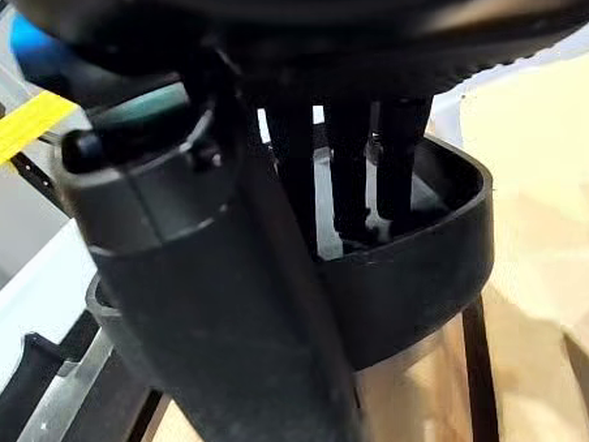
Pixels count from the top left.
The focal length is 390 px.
Input: Give me the range from the camera to the spot at pixel (x=153, y=111). Report lengths in centimetres.
Output: 5.8
Input: If you stretched a string from the spot at pixel (x=153, y=111) straight to the spot at pixel (x=446, y=283), how long would it be? Report lengths in centimetres.
Output: 7.0
Input: What distance separates the spot at pixel (x=360, y=325) from the camera? Report lengths in centimetres.
Output: 8.6
Input: Would the spot at pixel (x=409, y=76) be more than 4 cm from the camera in this shot? Reply YES or NO.
Output: YES
Input: Estimate how far from the lens the spot at pixel (x=316, y=266) is. Report lengths in centimetres.
Output: 7.7
Input: I want to know how far the spot at pixel (x=157, y=198) is from the camera. Report lengths in centimetres.
Output: 5.4
Input: Straight-line distance, the spot at pixel (x=360, y=325) to the spot at pixel (x=316, y=266)? Report lengths in centimetres.
Output: 1.9
Input: How distant is the spot at pixel (x=157, y=198) from the spot at pixel (x=200, y=329)? Report lengths in centimetres.
Output: 2.2
